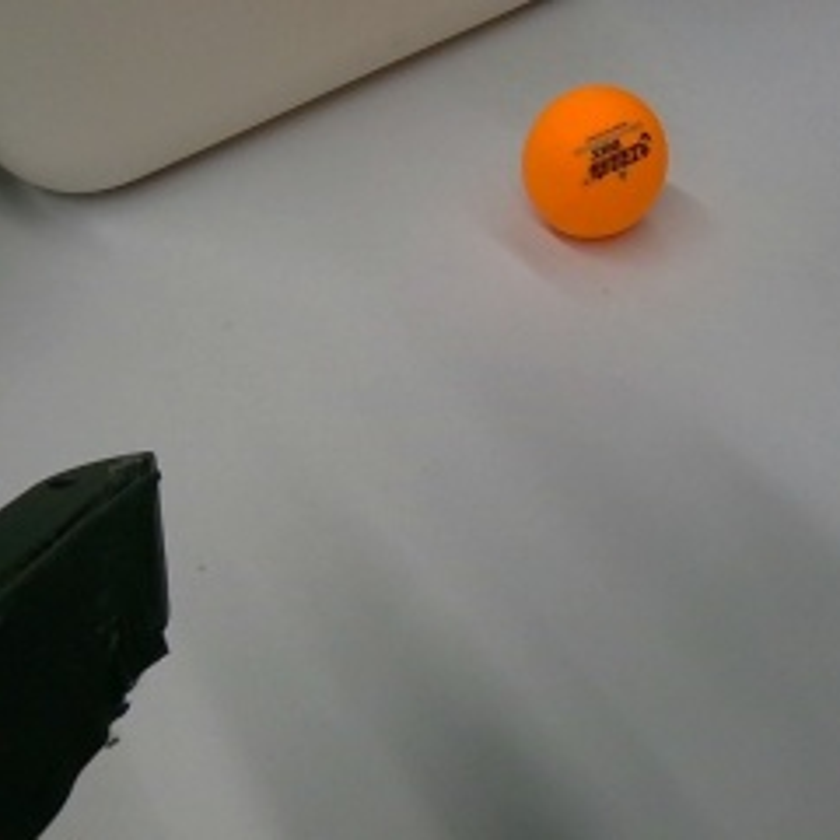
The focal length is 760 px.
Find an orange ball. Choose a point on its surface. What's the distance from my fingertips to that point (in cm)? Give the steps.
Where the fingertips would meet: at (517, 464), depth ≈ 11.2 cm
Orange ball: at (596, 166), depth ≈ 19.5 cm
Ahead = object depth − fingertip depth = 19.5 − 11.2 = 8.3 cm
Right of the fingertips ≈ 2.7 cm
Down from the fingertips ≈ -7.2 cm
Straight-line distance = √(ahead² + right² + down²) = √(8.3² + 2.7² + (-7.2)²) = 11.3 cm
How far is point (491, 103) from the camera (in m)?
0.269
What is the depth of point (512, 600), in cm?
16.0
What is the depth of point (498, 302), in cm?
21.0
